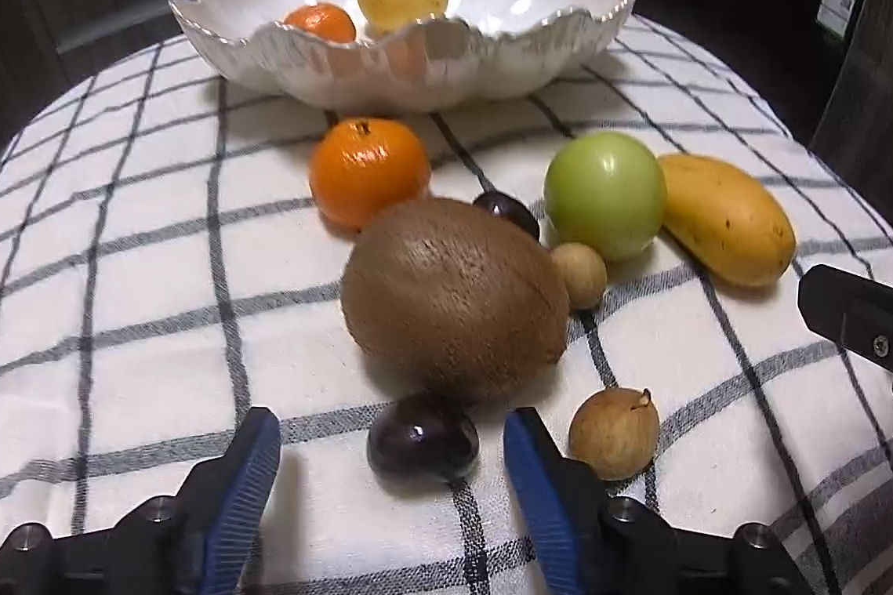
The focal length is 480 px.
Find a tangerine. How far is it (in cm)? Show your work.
Location: (368, 165)
Edges: (313, 196), (417, 137)
Size in pixels = sqrt((417 - 313)^2 + (196 - 137)^2) = 120 px
Physical size ≈ 4.6 cm
Distance from the camera = focal length * physical size / size in pixels = 480 * 4.6 / 120 = 18.4 cm
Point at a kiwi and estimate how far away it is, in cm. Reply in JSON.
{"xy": [451, 296], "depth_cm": 11.5}
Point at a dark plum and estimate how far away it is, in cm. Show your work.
Location: (425, 434)
Edges: (368, 433), (477, 439)
Size in pixels = sqrt((477 - 368)^2 + (439 - 433)^2) = 109 px
Physical size ≈ 2.8 cm
Distance from the camera = focal length * physical size / size in pixels = 480 * 2.8 / 109 = 12.3 cm
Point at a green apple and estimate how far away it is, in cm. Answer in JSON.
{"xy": [603, 183], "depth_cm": 15.1}
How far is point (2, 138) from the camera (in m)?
0.733
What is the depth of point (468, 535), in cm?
11.7
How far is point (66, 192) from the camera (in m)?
0.229
